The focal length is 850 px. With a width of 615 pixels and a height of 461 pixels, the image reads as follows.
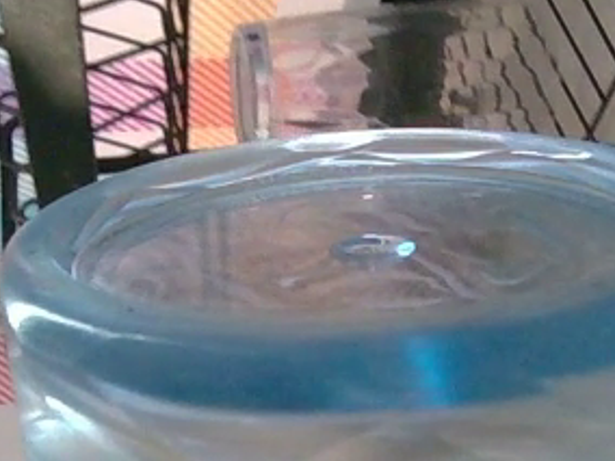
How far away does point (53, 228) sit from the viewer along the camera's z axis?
0.284ft

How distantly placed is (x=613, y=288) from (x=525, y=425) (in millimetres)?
11

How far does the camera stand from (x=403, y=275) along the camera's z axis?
100 millimetres

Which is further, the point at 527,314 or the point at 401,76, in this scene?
the point at 401,76

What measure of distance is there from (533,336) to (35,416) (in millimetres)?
38

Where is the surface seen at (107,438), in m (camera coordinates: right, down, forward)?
(-0.014, 0.015, 0.060)

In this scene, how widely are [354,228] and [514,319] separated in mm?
50

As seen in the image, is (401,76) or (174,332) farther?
(401,76)

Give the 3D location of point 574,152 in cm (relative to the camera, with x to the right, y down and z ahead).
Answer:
(3.3, -0.9, 10.3)

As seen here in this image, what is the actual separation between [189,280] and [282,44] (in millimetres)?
305

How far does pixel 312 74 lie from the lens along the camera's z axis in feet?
1.29

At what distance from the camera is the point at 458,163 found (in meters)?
0.11

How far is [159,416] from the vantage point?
58mm

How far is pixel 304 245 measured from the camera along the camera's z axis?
101 mm

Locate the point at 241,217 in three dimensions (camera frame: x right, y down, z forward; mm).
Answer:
(-8, -1, 102)

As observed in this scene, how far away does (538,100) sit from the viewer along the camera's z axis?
42.0 centimetres

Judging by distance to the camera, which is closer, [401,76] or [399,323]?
[399,323]

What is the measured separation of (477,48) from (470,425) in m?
0.39

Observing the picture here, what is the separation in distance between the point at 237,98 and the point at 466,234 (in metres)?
0.32

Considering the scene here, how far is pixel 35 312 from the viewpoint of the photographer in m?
0.07

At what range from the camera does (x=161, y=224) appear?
97 millimetres
